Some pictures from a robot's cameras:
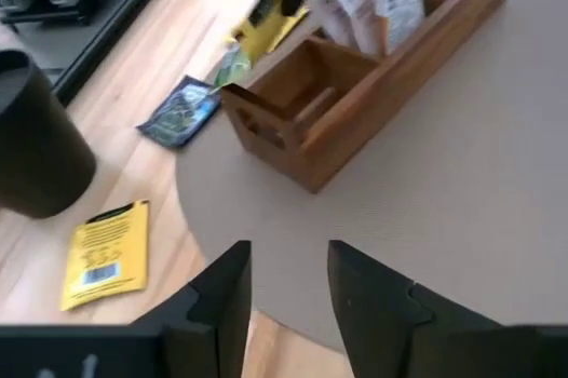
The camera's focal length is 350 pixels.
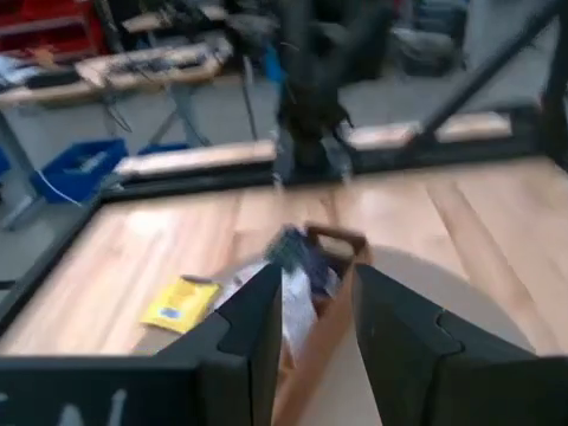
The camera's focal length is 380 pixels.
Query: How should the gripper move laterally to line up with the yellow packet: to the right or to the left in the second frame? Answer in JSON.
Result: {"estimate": "left"}
